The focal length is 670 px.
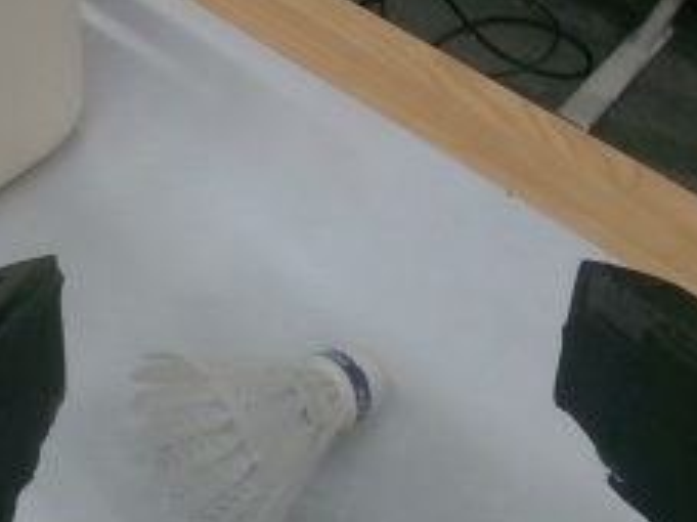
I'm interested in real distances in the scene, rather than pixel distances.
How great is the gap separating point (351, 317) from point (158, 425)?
0.281 ft

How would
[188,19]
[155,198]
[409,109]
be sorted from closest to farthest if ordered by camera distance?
[155,198] < [188,19] < [409,109]

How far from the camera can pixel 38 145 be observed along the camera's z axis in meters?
0.246

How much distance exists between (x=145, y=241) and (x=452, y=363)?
12.7 centimetres

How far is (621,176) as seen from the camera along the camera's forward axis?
0.377m

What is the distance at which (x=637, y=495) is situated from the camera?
0.282 ft

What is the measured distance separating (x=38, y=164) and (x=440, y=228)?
17.3 cm

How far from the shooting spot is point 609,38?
1.632 metres

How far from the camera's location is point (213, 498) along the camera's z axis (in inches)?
8.01

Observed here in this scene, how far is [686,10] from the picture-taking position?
1757 mm

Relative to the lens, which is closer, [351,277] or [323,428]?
[323,428]

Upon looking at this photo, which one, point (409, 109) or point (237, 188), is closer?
point (237, 188)

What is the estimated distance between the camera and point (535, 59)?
5.016 ft

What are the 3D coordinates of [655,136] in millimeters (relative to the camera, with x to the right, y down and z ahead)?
(610, -252, 1457)

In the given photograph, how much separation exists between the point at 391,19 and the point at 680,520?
1.539 metres

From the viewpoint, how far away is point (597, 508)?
0.783ft

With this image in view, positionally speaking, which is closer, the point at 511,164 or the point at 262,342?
the point at 262,342

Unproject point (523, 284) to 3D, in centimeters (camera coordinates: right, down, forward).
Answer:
(7.0, 1.0, 29.0)

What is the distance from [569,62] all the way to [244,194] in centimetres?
142.6

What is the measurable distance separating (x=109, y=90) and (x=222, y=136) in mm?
59

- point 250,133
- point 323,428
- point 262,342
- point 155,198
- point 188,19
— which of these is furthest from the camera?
point 188,19

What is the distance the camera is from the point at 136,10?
33.8 cm

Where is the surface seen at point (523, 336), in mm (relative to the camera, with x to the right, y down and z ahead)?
(66, 29, 273)
